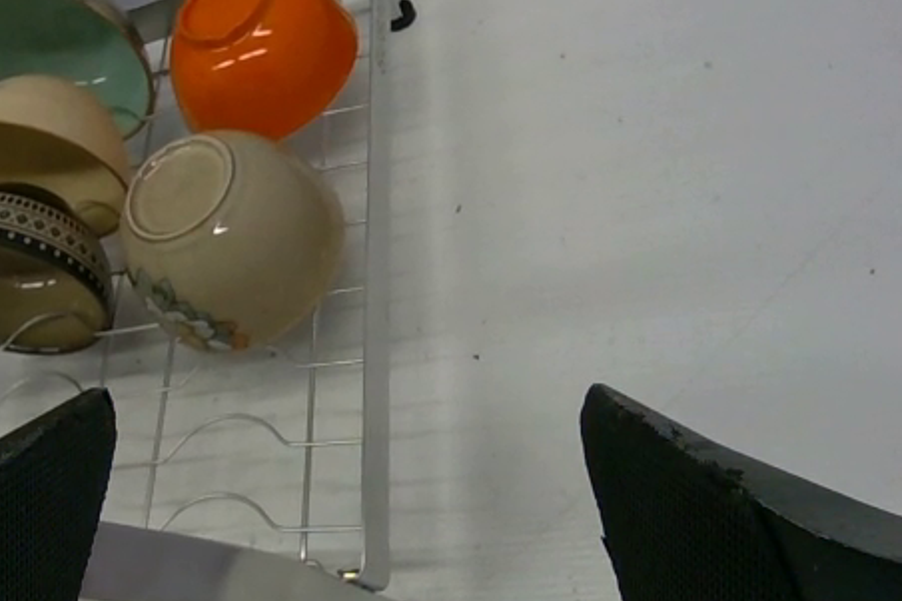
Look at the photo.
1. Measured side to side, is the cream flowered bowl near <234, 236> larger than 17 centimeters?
no
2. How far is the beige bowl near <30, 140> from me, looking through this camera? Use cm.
around 39.9 centimeters
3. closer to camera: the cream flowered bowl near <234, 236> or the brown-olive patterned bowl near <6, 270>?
the cream flowered bowl
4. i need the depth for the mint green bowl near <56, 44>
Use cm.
around 45.7 centimeters
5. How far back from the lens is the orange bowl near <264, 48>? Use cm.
around 41.7 centimeters
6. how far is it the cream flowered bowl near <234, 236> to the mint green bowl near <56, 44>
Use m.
around 0.203 meters
